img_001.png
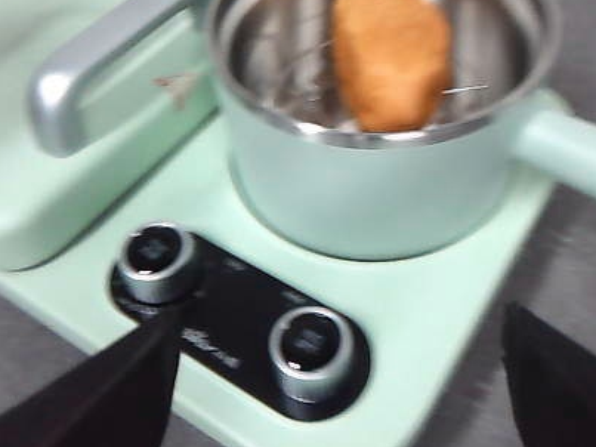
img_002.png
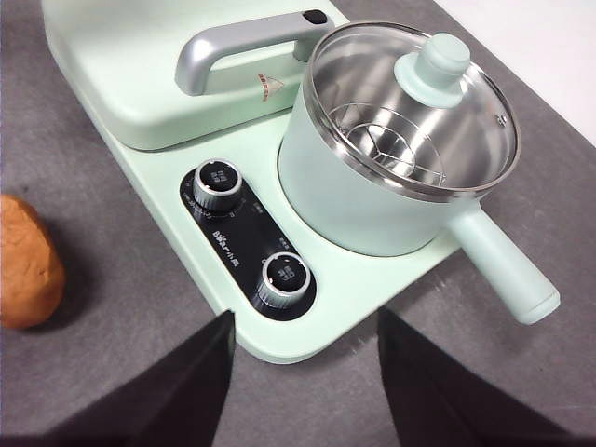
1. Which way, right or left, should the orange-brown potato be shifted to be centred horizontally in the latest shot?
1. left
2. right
2
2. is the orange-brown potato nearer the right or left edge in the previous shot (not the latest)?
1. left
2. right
2
